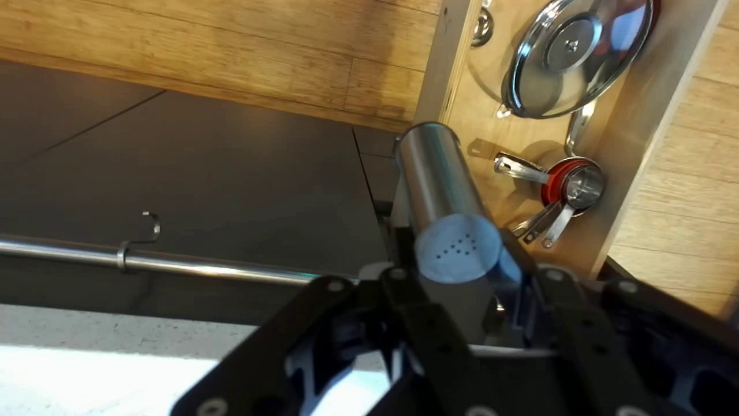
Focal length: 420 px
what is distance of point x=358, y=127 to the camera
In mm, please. about 1028 mm
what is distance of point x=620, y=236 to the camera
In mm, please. about 1417 mm
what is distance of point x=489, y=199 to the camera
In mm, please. about 592 mm
